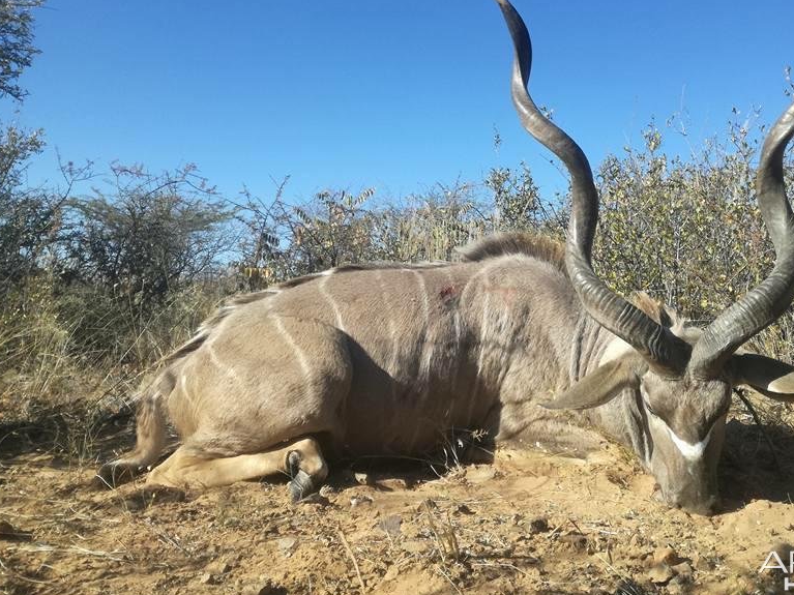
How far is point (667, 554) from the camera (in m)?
2.205
